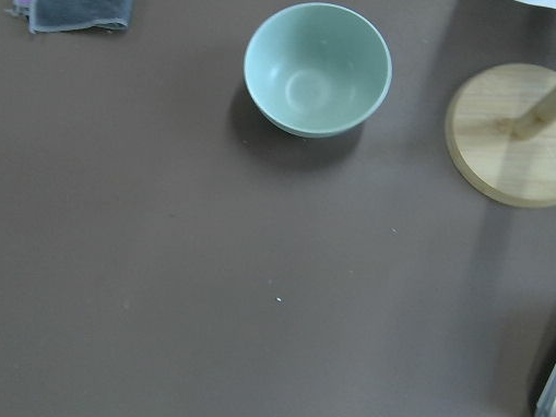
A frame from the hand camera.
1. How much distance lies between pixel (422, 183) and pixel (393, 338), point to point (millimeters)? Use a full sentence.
From pixel (422, 183) to pixel (393, 338) it is 147 millimeters.
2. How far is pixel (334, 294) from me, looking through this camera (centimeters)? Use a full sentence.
Pixel (334, 294) sits 46.4 centimeters from the camera.
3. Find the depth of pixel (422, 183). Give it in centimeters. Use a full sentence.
In camera coordinates, pixel (422, 183) has a depth of 48.9 centimeters.
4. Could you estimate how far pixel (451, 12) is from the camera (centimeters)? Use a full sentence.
Pixel (451, 12) sits 53.2 centimeters from the camera.
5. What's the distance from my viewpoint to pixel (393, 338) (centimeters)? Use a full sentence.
The camera is separated from pixel (393, 338) by 45.5 centimeters.
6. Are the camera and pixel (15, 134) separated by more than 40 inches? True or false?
false
